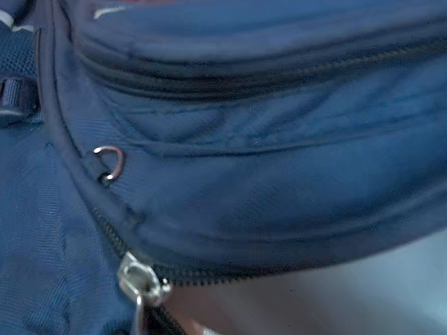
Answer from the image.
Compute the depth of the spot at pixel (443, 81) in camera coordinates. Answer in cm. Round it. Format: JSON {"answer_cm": 11}
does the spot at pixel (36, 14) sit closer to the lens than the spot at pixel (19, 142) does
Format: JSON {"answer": false}
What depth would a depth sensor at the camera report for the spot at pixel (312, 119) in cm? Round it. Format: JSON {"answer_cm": 11}
